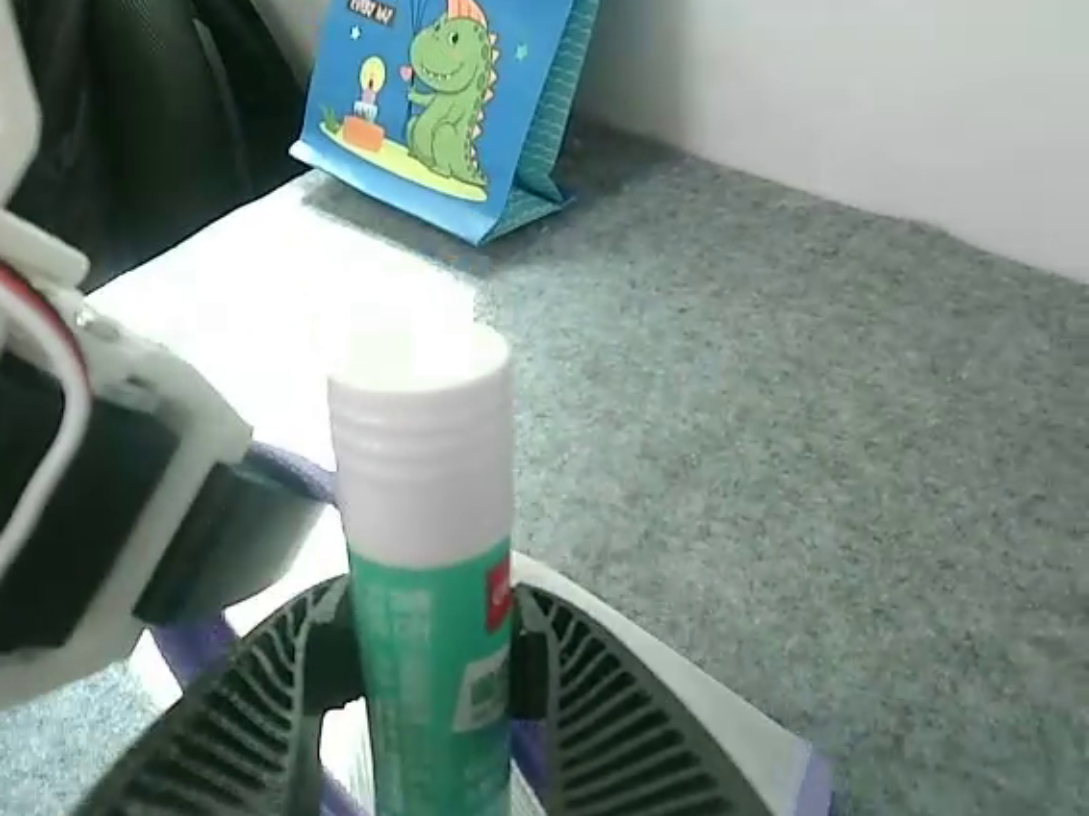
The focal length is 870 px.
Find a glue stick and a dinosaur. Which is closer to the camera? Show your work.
Glue stick: pixel (431, 688), depth ≈ 11.5 cm
Dinosaur: pixel (455, 91), depth ≈ 48.5 cm
Depths: 11.5 < 48.5
Answer: glue stick
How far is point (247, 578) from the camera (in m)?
0.174
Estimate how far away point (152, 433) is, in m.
0.139
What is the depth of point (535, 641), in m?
0.117
